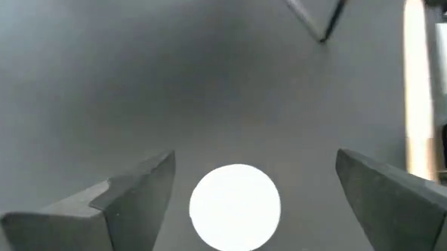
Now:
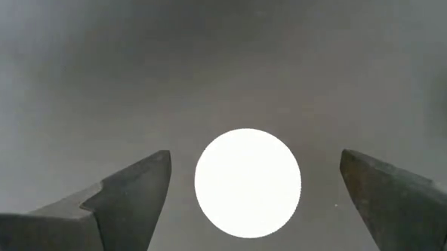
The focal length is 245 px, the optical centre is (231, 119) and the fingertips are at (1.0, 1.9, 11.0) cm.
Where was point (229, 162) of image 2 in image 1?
[221, 189]
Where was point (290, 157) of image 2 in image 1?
[272, 186]
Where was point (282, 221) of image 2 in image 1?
[263, 238]
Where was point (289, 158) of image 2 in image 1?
[271, 187]
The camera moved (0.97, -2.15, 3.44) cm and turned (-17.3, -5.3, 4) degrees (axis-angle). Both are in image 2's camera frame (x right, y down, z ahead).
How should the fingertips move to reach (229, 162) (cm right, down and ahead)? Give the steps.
Same point in image 1: (221, 189)
Lens distortion: small
Without the rotation = (221, 189) rotated by (17.3, 5.3, -4) degrees = (246, 113)
Shift in y = 113 − 162 = -49 px
Pixels from centre = 113 − 119 = -6 px
Depth = (focal length × move down − pixels from centre × move ahead) ÷ shift = (245 × (-2.15) − (-6) × 3.44) ÷ (-49) = (-526.75 − (-20.64)) ÷ (-49) = -506.11 ÷ (-49) = 10.3 cm
Right of the camera = (x − centre x) × depth ÷ focal length = (229 − 231) × 10.3 ÷ 245 = -0.1 cm
Down from the camera = (y − centre y) × depth ÷ focal length = (162 − 119) × 10.3 ÷ 245 = 1.8 cm
Offset = (right, down, depth) − fingertips = (-0.1, 1.8, 10.3) − (1.0, 1.9, 11.0) = (-1.1, -0.1, -0.7) cm
Would closing now pinch that exact spot? yes
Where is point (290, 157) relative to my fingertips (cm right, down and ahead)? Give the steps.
Same point in image 1: (272, 186)
Lens distortion: small
Without the rotation = (272, 186) rotated by (17.3, 5.3, -4) degrees = (296, 107)
Shift in y = 107 − 157 = -50 px
Pixels from centre = 107 − 119 = -12 px
Depth = (focal length × move down − pixels from centre × move ahead) ÷ shift = (245 × (-2.15) − (-12) × 3.44) ÷ (-50) = (-526.75 − (-41.28)) ÷ (-50) = -485.47 ÷ (-50) = 9.7 cm
Right of the camera = (x − centre x) × depth ÷ focal length = (290 − 231) × 9.7 ÷ 245 = 2.3 cm
Down from the camera = (y − centre y) × depth ÷ focal length = (157 − 119) × 9.7 ÷ 245 = 1.5 cm
Offset = (right, down, depth) − fingertips = (2.3, 1.5, 9.7) − (1.0, 1.9, 11.0) = (1.3, -0.4, -1.3) cm
Would closing now pinch that exact spot? yes
